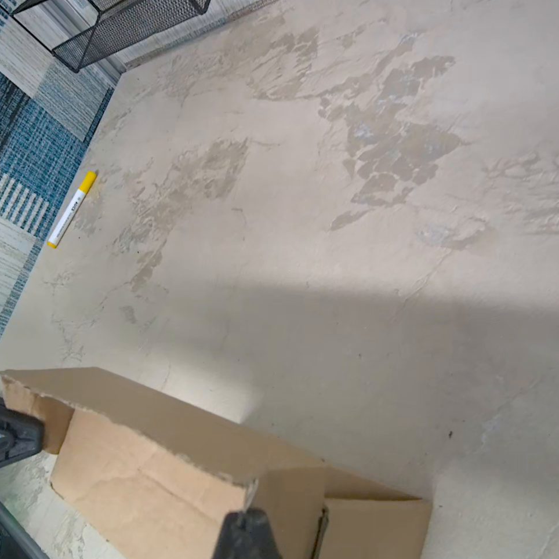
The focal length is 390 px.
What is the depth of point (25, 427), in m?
0.198
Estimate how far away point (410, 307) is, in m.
0.290
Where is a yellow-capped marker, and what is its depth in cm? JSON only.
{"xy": [89, 181], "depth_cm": 67.4}
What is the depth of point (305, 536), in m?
0.119
